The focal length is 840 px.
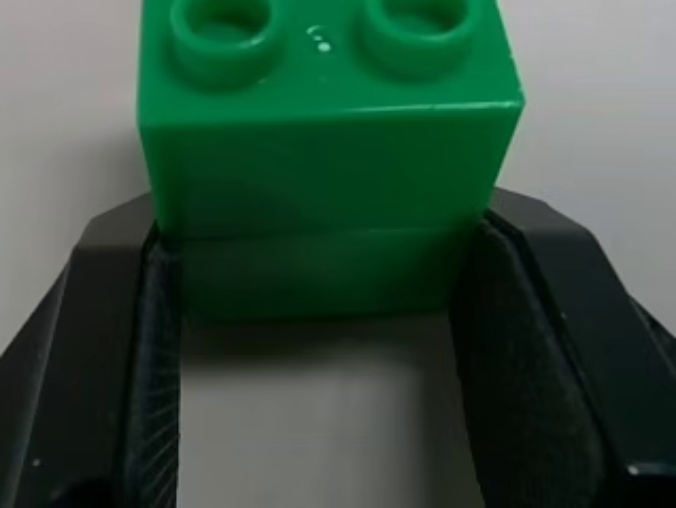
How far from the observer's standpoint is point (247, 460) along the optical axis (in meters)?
0.085

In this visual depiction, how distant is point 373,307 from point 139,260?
2.5cm

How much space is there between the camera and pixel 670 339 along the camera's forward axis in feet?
0.247

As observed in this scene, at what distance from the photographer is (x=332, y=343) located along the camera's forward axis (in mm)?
90

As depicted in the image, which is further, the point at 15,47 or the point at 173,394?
the point at 15,47

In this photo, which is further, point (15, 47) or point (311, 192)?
point (15, 47)

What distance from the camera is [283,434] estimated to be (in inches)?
3.38

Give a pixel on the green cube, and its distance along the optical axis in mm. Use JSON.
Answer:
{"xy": [317, 94], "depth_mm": 73}

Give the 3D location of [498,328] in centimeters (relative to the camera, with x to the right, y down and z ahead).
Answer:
(1.6, 0.7, 8.7)

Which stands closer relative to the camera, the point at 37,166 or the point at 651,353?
the point at 651,353

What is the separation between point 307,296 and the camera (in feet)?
0.293

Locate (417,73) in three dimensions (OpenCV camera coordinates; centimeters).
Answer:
(0.7, -1.6, 7.4)

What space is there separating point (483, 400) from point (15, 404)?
0.150 feet

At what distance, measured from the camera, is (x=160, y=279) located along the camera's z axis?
0.275 ft

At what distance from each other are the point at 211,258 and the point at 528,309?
1.29 inches

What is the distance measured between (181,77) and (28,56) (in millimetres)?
46

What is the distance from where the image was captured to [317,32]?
77 mm

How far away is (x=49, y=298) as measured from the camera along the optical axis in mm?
80
